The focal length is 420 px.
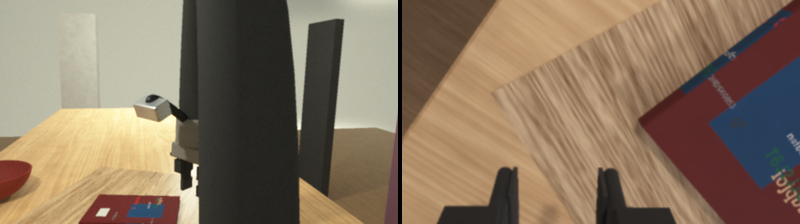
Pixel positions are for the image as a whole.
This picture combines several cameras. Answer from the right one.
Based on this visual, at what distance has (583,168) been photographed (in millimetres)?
257

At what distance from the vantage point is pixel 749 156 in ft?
0.829

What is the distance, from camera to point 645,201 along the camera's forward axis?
0.270 metres

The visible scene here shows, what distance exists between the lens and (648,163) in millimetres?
261

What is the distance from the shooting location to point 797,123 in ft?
0.814

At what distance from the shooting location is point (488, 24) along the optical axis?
0.220 m

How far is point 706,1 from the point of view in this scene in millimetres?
229

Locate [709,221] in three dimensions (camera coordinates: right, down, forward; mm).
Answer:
(70, 71, 281)

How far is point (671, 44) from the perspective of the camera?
23.5 centimetres

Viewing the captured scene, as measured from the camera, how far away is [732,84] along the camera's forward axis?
0.235m
